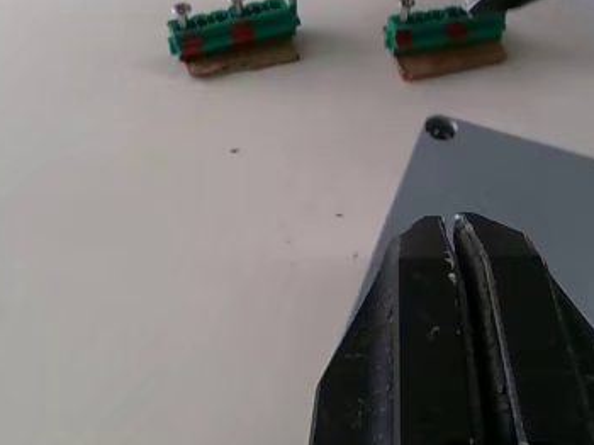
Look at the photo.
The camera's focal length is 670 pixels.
Tell me how far into the scene point 138,289 sits, measured from the camera.
8.0 inches
What's the camera depth reading for point 484,398?
2.5 inches
Camera distance of point 538,75?
9.7 inches
What is the depth value of point 185,191?
8.8 inches
